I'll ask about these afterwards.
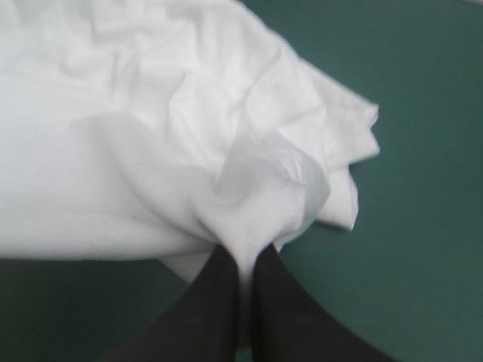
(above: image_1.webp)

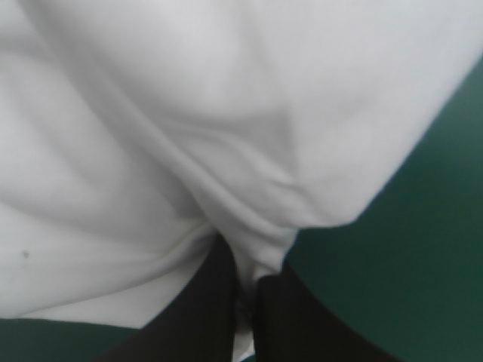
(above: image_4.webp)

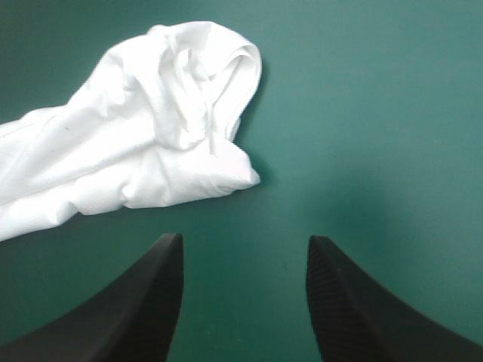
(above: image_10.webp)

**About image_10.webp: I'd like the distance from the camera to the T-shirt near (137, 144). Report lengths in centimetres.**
30.9cm, roughly.

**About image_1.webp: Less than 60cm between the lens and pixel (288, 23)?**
Yes.

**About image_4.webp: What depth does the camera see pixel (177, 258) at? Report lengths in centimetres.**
Around 12.2cm.

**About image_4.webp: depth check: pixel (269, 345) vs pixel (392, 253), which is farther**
I'd go with pixel (392, 253).

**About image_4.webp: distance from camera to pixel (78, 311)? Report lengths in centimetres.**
About 13.1cm.

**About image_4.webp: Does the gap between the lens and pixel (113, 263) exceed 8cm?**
Yes.

